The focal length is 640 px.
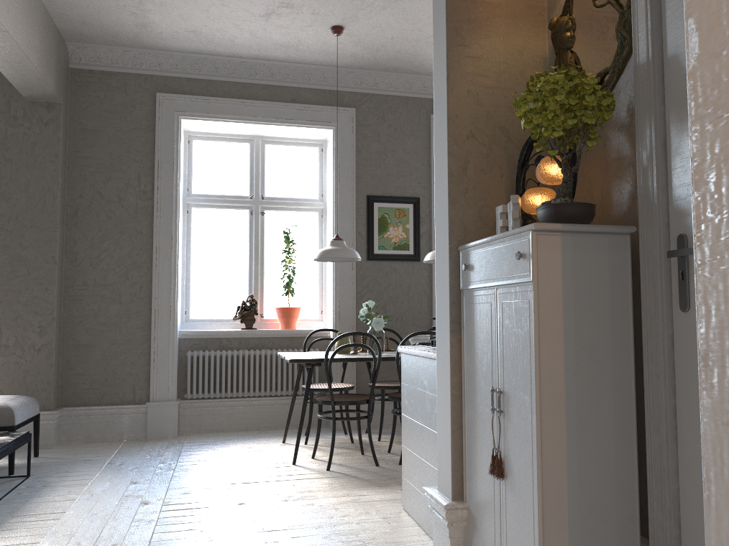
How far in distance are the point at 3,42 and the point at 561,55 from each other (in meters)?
3.53

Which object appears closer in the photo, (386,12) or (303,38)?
(386,12)

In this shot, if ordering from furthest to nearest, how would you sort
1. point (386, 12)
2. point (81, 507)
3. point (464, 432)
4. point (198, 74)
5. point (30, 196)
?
point (198, 74) → point (30, 196) → point (386, 12) → point (81, 507) → point (464, 432)

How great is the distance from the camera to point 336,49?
5.47m

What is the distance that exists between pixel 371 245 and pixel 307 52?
1788 millimetres

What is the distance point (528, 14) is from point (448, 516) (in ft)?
6.85

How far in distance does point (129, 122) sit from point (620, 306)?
480cm

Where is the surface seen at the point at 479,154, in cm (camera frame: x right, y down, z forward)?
(48, -49, 260)

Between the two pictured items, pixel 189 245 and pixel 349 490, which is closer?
pixel 349 490

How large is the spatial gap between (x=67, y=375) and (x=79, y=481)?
5.06 feet

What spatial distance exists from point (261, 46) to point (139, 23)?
0.96 m

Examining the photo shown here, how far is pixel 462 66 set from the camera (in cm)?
261

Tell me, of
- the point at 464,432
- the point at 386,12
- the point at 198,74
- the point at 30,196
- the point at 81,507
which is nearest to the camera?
the point at 464,432

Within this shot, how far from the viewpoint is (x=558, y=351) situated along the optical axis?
191 centimetres

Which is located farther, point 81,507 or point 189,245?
point 189,245

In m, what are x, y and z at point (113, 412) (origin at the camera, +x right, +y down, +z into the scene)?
(-2.07, 1.15, 5.36)

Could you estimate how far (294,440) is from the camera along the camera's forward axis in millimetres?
5269

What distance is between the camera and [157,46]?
214 inches

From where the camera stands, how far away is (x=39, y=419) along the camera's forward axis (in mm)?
4806

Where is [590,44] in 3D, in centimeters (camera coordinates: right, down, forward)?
(85, -86, 237)

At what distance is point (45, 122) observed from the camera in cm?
526

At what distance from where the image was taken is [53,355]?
5.15m

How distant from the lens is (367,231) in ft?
19.5
